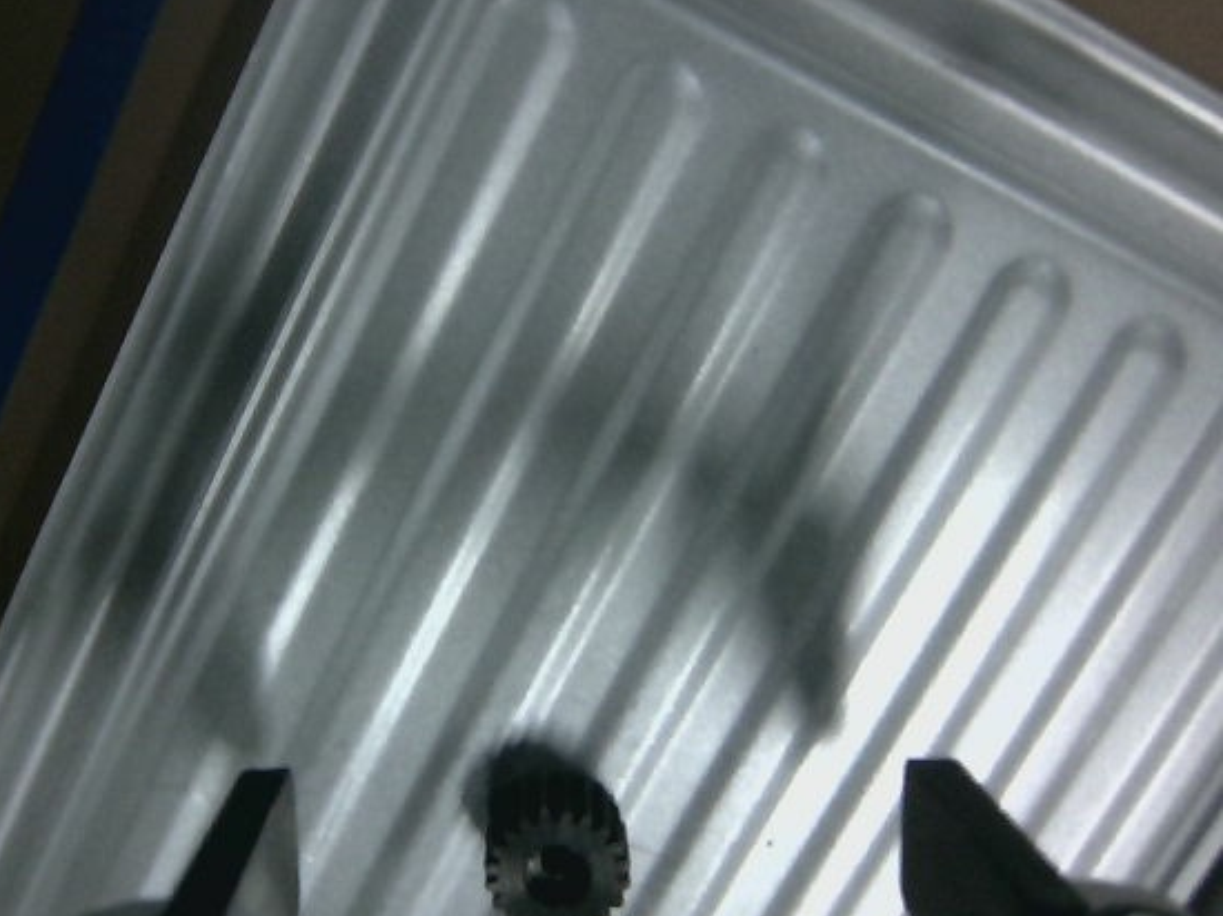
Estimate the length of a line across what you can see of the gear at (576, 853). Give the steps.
Physical size ~ 2.1 cm
Edge pixels: (485, 853), (628, 853)
Apparent size = 628 - 485 = 143 px
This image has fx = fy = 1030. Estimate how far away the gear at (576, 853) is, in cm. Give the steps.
Depth = focal length * physical size / apparent size = 1030 * 2.1 / 143 = 15.1 cm
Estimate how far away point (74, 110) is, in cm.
14.3
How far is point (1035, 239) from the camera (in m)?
0.149
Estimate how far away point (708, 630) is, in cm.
15.8
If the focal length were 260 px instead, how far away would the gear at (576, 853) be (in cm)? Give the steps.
Depth = focal length * physical size / apparent size = 260 * 2.1 / 143 = 3.8 cm
